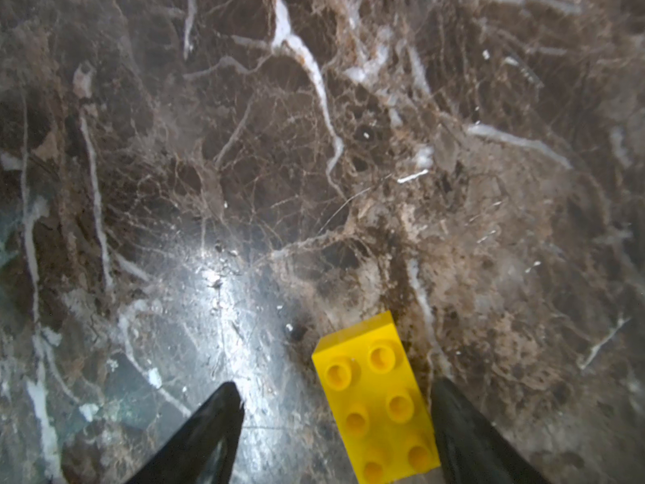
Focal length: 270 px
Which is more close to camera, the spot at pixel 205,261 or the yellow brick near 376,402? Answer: the yellow brick near 376,402
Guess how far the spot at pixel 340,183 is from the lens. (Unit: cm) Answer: 11.6 centimetres
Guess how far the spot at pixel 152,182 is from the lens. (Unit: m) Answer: 0.132 metres
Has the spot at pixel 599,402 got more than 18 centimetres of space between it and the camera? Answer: no
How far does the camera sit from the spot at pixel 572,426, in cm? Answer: 10.0 centimetres
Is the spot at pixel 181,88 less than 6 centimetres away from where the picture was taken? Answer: no
